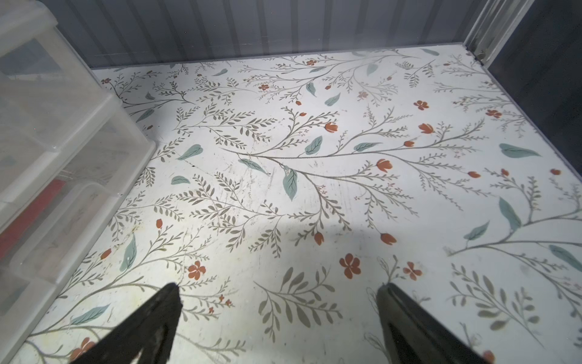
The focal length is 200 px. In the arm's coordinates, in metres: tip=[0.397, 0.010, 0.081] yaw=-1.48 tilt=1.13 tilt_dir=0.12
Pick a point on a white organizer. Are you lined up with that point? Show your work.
White organizer: at (75, 150)
Spot straight below the gripper: (290, 315)
Offset right in the picture ≈ -0.178 m
Offset up in the picture ≈ 0.105 m
Picture right, in the arm's axes = (cos(yaw), sin(yaw)) = (cos(-1.48), sin(-1.48)) = (0.091, -0.996)
Picture up, in the arm's axes = (-sin(yaw), cos(yaw)) = (0.996, 0.091)
Move = offset right · picture right + offset up · picture up = -0.178 · (0.091, -0.996) + 0.105 · (0.996, 0.091) = (0.088, 0.187) m
Target = tip + move = (0.397, 0.010) + (0.088, 0.187) = (0.485, 0.197) m
Distance to move = √(0.088² + 0.187²) = 0.207 m
Lined up (within 0.02 m)? 0.207 ≥ 0.02, so no
